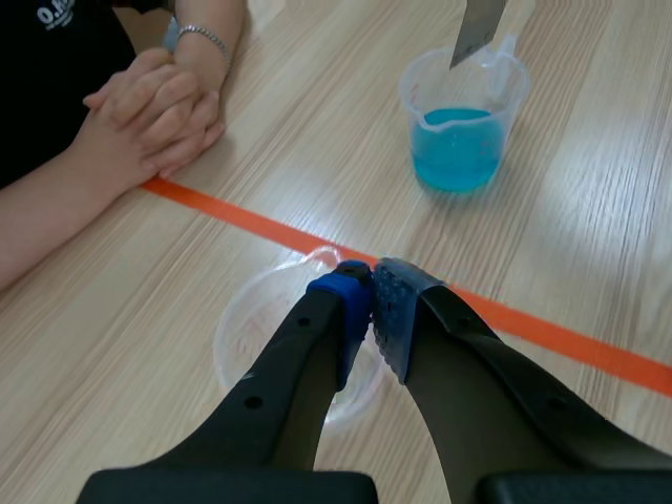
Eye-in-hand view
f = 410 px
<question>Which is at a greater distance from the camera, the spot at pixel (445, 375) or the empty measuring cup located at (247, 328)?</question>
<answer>empty measuring cup located at (247, 328)</answer>
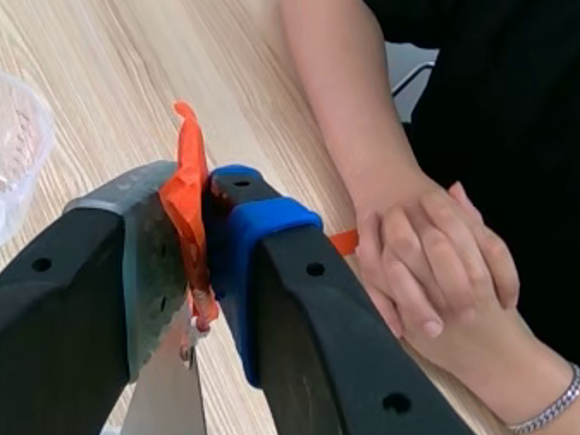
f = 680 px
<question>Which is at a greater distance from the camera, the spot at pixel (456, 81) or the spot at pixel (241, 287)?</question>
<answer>spot at pixel (456, 81)</answer>
